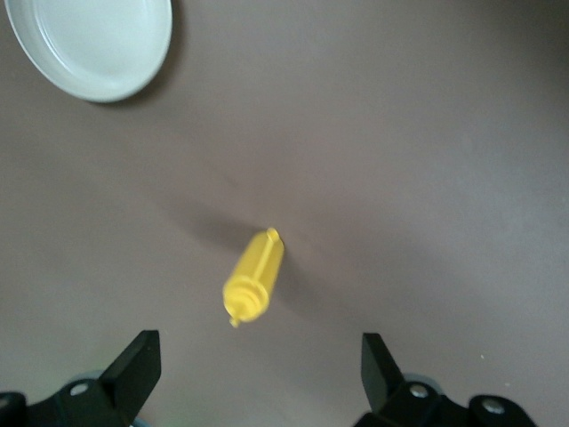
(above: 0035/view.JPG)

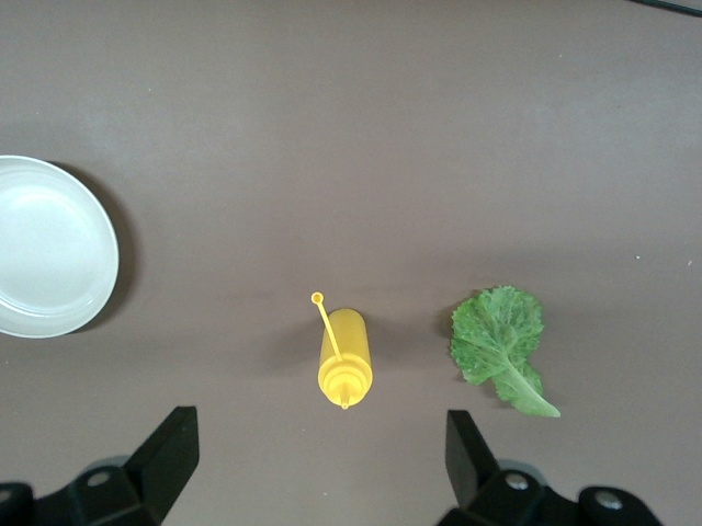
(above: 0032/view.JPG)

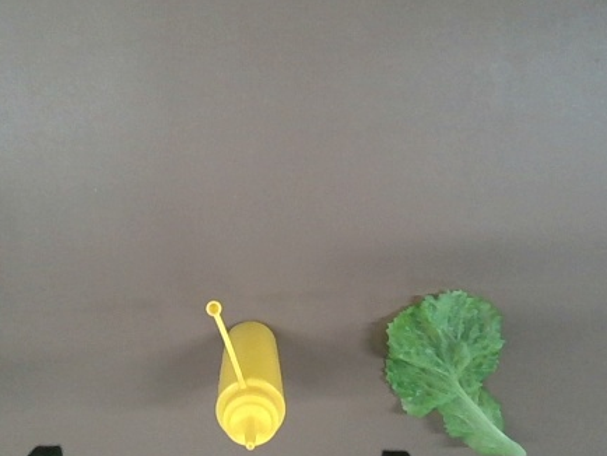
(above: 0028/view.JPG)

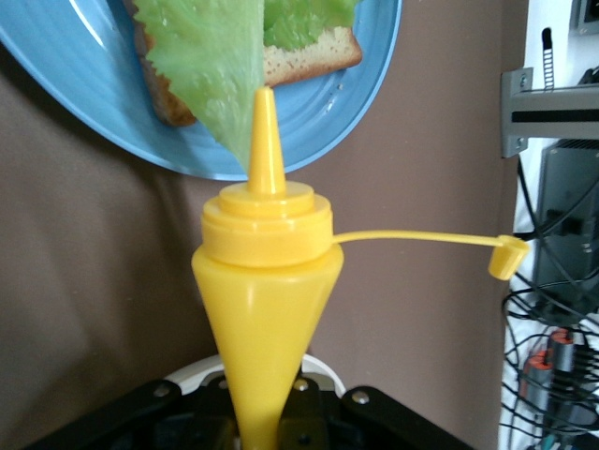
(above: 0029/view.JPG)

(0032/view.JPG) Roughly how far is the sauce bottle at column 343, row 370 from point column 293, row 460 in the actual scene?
25.1 centimeters
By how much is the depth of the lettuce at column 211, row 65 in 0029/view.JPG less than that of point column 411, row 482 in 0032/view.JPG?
43.2 centimeters
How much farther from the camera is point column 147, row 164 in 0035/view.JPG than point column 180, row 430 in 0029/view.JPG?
36.4 centimeters
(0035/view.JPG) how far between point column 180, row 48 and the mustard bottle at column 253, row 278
29.3 centimeters
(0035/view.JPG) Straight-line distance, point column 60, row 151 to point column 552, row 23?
62.5 centimeters
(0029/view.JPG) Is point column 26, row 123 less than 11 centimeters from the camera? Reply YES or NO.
NO
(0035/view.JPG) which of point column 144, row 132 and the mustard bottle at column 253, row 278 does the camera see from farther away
point column 144, row 132
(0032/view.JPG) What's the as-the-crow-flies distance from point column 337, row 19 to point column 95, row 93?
26.6 centimeters
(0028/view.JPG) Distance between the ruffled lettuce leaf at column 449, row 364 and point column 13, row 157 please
42.7 centimeters
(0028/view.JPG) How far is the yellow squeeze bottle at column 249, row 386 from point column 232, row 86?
25.1 centimeters
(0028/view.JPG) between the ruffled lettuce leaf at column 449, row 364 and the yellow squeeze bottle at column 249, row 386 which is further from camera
the ruffled lettuce leaf
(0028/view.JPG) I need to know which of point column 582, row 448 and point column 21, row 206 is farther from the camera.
point column 582, row 448
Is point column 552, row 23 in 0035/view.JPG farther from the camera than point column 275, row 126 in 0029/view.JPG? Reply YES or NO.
YES
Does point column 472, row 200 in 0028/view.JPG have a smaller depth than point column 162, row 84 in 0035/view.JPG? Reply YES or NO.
NO
